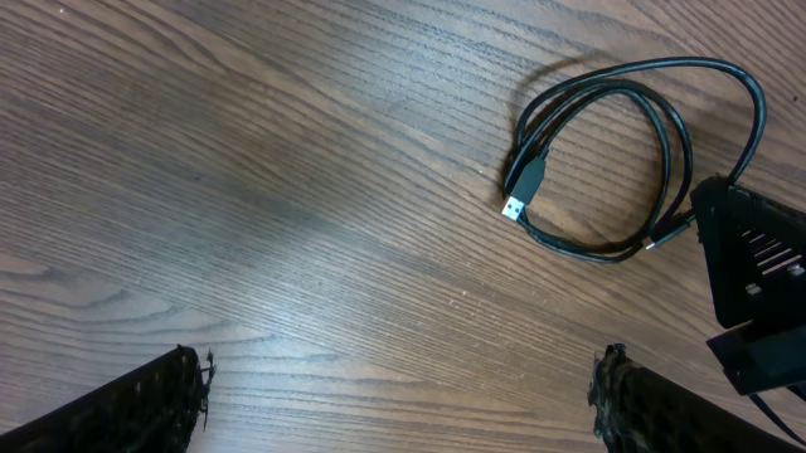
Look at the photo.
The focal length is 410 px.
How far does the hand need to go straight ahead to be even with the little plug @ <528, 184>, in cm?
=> That'd be 17 centimetres.
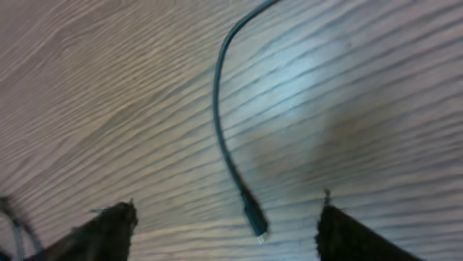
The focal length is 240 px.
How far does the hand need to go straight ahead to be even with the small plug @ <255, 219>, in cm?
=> That'd be 7 centimetres.
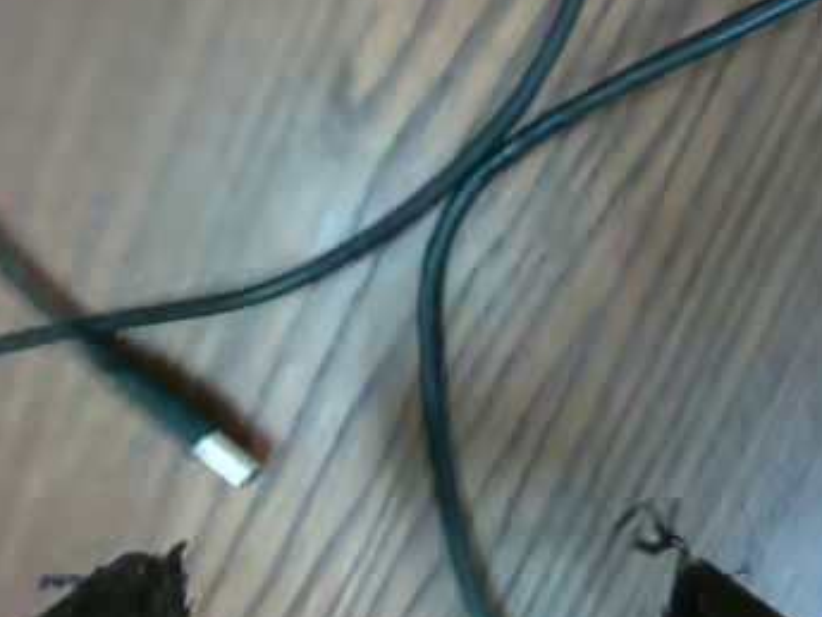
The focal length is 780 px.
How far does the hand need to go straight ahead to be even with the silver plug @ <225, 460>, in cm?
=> That'd be 7 centimetres.
